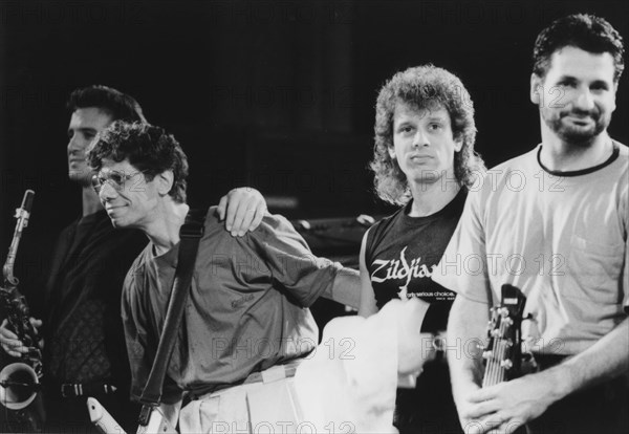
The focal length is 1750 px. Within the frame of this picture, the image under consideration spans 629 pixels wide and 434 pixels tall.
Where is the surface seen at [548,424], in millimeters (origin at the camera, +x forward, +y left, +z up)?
(6352, -853, -753)

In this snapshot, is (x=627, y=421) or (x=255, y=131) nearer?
(x=627, y=421)

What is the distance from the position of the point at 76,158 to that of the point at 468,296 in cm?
249

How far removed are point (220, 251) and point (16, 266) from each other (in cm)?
146

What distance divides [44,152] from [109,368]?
1.16m

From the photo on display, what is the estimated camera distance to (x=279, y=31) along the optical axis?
797cm

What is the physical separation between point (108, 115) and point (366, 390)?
6.68ft

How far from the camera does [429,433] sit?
22.3ft

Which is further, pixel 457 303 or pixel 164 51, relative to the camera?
pixel 164 51

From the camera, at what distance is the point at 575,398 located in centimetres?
626

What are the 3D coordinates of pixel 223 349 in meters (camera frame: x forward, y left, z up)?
(7.27, 0.38, -0.55)

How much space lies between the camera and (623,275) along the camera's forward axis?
6.21 m

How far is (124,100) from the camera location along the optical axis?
820 centimetres

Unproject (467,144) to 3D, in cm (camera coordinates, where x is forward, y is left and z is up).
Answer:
(696, -61, 29)

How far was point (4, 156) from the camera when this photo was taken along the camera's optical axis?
338 inches

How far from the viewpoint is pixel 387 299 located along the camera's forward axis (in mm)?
6934

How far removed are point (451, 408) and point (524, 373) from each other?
19.1 inches

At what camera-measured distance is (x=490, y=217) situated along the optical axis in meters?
6.64

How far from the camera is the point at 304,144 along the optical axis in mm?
7723

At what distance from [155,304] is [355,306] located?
0.91 meters

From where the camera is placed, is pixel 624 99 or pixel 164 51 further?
pixel 164 51
